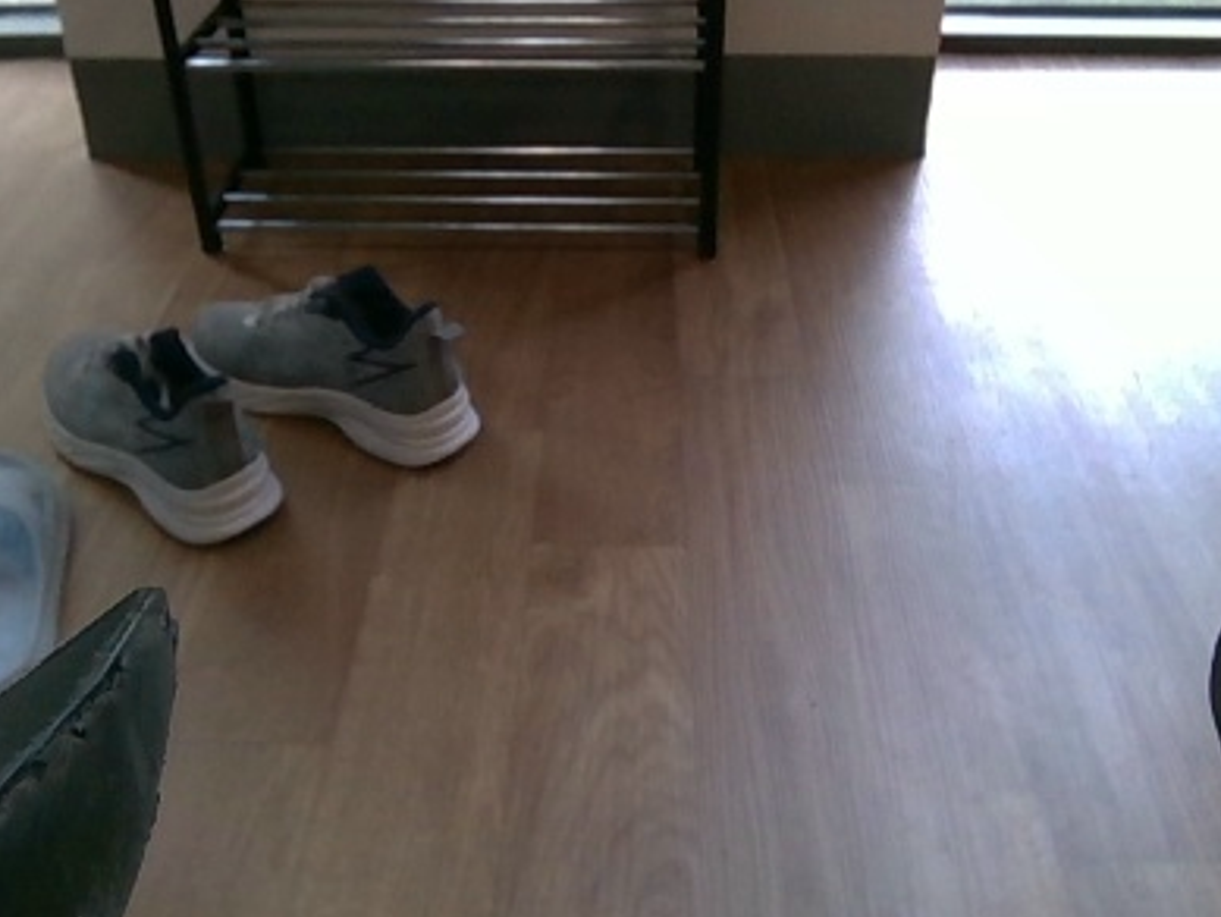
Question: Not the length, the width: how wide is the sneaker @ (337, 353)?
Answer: Best guess: 11.7 cm.

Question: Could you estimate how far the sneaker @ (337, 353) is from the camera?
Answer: 94.5 cm or so.

